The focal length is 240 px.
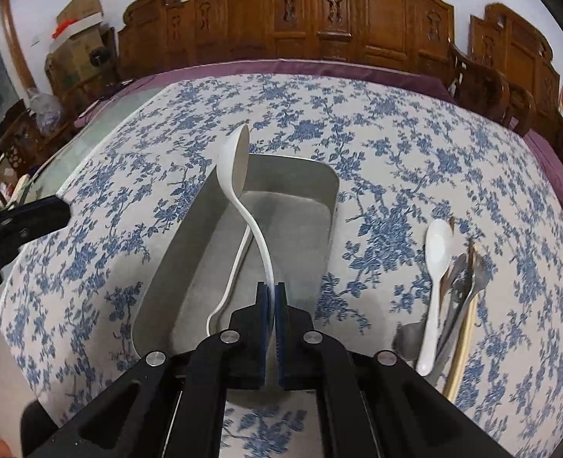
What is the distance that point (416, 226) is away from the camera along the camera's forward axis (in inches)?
9.09

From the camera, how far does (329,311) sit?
19.0 centimetres

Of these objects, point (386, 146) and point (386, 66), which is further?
point (386, 66)

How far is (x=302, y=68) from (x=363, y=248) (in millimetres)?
932

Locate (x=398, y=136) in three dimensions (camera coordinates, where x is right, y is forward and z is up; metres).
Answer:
(0.189, 0.328, 0.149)

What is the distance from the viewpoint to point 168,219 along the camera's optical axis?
0.26 meters

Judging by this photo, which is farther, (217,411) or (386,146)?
(386,146)

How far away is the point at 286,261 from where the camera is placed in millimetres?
217

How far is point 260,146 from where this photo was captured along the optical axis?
326 mm

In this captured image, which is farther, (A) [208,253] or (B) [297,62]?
(B) [297,62]

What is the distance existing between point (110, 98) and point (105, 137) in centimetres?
105.8

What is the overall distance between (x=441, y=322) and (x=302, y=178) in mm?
198

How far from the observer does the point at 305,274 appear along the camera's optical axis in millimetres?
209

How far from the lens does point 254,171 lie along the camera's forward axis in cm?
24.4

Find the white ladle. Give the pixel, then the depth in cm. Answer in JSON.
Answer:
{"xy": [238, 157], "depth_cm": 15.6}

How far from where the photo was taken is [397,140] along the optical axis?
0.32 meters

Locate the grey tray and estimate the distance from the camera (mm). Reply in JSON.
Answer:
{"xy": [310, 203], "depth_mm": 253}

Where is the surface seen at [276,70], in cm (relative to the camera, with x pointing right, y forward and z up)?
(-1.3, 83.4, 66.4)

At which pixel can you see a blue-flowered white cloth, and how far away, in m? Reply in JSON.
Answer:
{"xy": [387, 133], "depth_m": 0.331}

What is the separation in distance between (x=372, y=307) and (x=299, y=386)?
142mm
